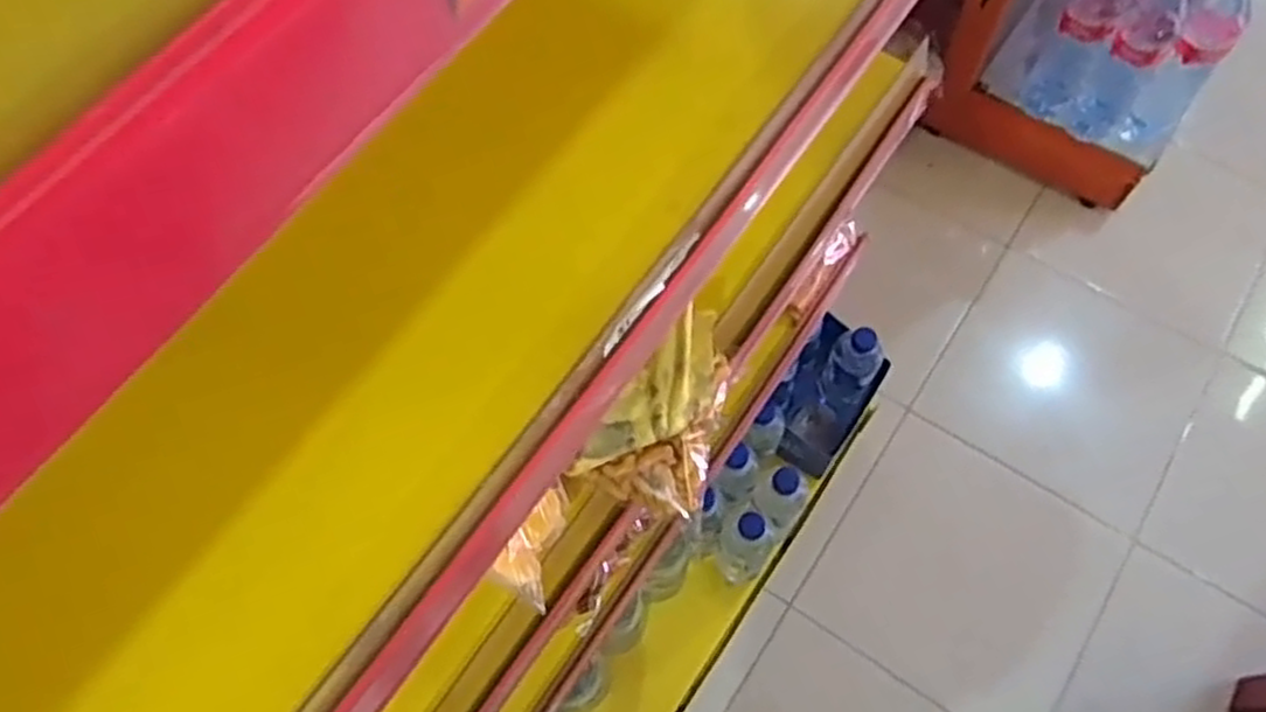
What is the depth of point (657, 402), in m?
0.528
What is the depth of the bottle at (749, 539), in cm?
107.3
